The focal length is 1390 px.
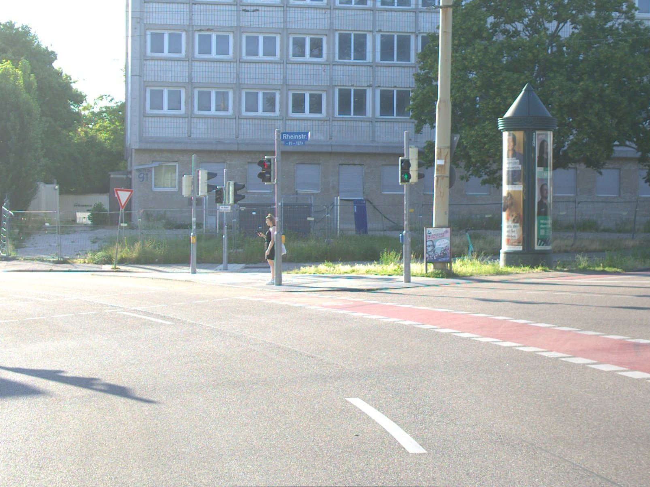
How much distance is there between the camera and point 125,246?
5199 cm

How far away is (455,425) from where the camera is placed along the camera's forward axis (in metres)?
10.4

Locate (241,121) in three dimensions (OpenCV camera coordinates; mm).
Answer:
(-4018, -5866, 67401)

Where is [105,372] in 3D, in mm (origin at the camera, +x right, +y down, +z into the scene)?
(-2233, 1306, 14159)

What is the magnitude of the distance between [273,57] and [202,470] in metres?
59.7

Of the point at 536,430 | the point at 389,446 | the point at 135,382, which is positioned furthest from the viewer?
the point at 135,382

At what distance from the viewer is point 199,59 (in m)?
67.0

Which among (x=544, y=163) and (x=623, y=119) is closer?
(x=544, y=163)

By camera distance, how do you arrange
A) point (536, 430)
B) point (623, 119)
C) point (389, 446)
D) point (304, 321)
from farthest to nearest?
1. point (623, 119)
2. point (304, 321)
3. point (536, 430)
4. point (389, 446)

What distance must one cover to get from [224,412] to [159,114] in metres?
56.5

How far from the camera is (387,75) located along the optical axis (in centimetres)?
6841

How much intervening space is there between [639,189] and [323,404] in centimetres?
6130

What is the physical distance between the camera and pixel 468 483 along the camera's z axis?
8024 mm

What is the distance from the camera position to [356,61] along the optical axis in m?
68.1

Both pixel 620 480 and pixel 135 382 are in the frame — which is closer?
pixel 620 480

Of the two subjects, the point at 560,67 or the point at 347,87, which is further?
the point at 347,87

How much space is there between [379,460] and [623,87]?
43.1 m

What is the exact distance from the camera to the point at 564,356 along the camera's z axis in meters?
15.0

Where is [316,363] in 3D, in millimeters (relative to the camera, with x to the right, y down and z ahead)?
(-88, 1259, 14706)

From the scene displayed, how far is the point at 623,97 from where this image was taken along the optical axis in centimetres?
5015

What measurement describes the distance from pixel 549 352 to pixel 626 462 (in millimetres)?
6832

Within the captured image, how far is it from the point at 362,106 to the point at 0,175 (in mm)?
17719

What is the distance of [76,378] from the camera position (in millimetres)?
13677
